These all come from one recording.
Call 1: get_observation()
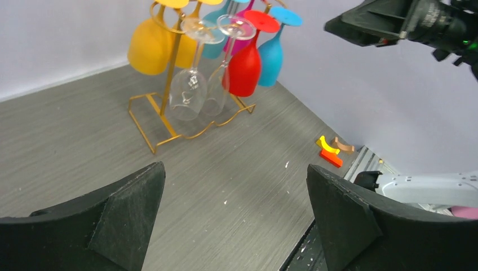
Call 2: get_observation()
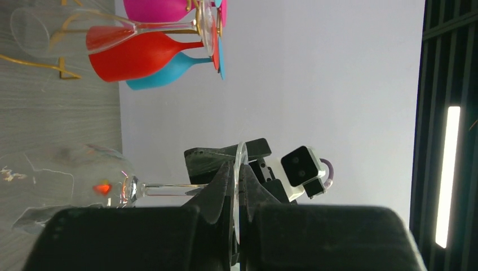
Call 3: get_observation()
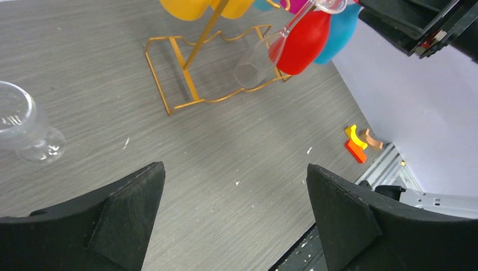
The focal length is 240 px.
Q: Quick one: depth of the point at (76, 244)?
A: Roughly 68 mm.
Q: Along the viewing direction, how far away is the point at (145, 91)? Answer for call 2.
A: 754 mm from the camera.
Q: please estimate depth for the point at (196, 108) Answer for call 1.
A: I'd estimate 509 mm.
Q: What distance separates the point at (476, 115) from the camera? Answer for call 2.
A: Approximately 1806 mm.
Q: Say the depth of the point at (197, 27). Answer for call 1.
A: Its depth is about 391 mm.
